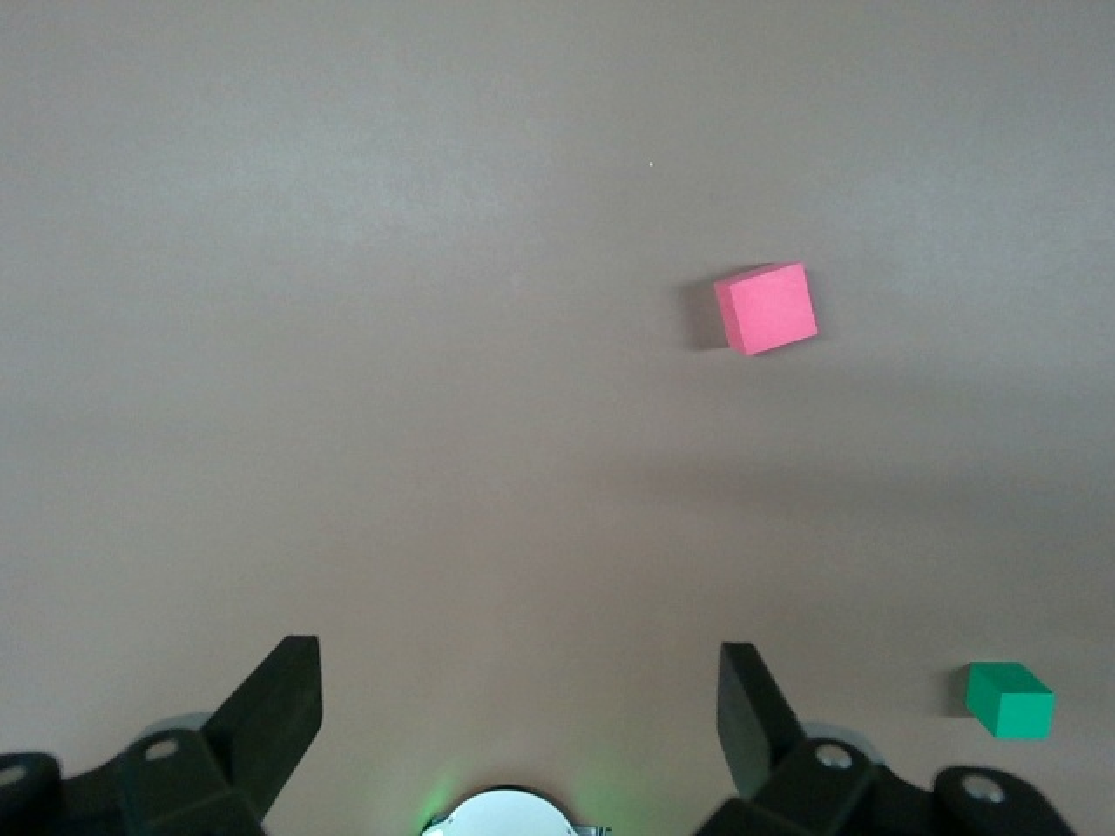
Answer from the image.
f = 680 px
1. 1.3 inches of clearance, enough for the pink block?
no
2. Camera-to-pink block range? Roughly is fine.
21 inches
